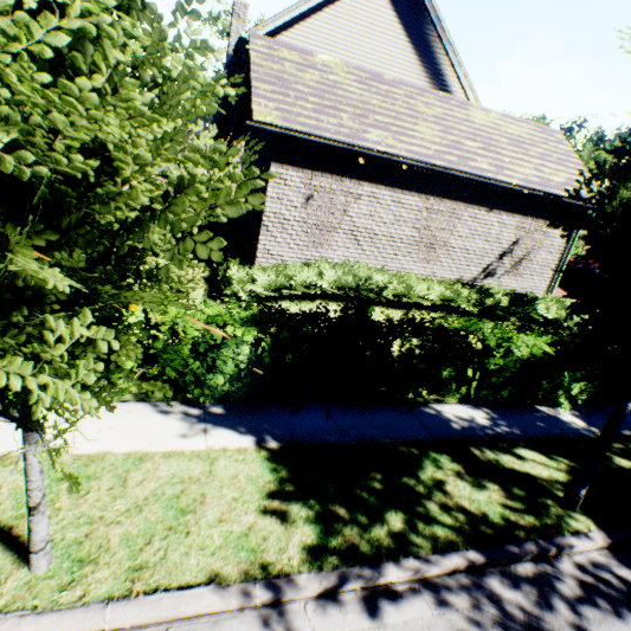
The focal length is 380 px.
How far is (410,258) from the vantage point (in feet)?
36.2

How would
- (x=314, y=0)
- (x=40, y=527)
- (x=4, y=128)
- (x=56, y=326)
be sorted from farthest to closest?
(x=314, y=0), (x=40, y=527), (x=56, y=326), (x=4, y=128)

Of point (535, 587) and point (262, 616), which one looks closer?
point (262, 616)

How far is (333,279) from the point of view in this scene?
9523 millimetres

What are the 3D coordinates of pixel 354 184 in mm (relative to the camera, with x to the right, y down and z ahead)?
(984, -3380, 9657)

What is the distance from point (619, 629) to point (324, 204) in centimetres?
877

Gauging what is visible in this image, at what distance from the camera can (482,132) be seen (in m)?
11.7

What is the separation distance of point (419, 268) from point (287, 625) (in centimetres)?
933

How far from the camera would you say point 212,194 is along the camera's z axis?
1.89 m

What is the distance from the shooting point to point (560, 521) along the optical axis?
225 inches

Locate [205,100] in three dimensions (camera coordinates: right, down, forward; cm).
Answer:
(-59, -116, 197)

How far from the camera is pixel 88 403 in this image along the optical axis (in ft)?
6.37

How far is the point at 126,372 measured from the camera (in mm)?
2842

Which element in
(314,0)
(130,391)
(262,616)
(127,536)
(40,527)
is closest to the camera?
(40,527)

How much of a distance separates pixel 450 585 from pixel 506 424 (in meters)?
4.31

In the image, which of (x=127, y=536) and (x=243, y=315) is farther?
(x=243, y=315)

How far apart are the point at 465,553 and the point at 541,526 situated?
151 centimetres

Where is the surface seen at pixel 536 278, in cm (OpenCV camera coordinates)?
(728, -124, 1280)

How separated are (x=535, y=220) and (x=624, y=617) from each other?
10.2 meters

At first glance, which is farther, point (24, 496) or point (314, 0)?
point (314, 0)

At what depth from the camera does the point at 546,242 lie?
40.4ft

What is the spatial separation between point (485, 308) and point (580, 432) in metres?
4.06

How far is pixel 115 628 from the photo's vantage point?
3.33 metres
